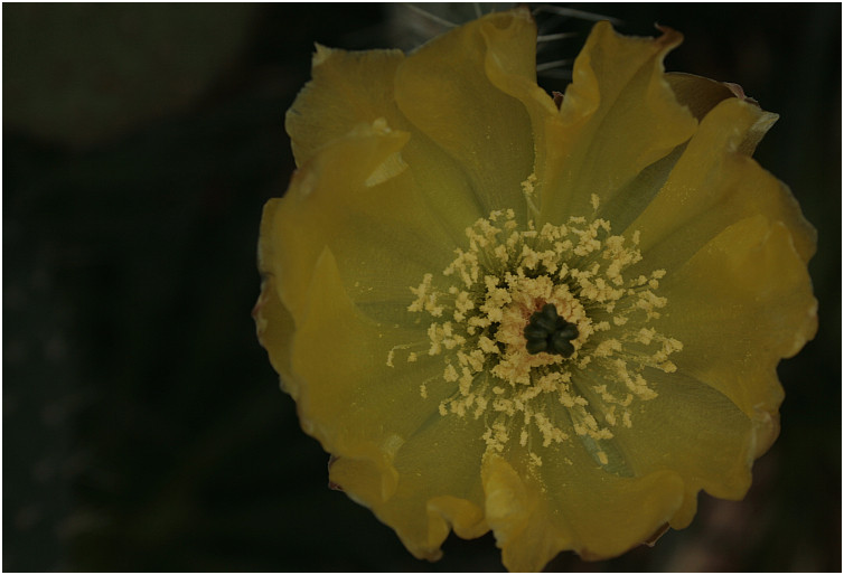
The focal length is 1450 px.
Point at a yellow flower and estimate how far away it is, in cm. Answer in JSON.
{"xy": [533, 291], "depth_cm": 20.2}
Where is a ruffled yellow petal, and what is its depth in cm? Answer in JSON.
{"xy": [743, 316], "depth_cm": 19.5}
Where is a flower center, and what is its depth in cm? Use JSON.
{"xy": [542, 335], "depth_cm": 19.8}
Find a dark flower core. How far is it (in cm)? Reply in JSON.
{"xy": [550, 332], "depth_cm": 19.9}
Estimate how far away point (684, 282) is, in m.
0.202
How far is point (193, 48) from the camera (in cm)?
25.2
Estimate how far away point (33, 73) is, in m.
0.248
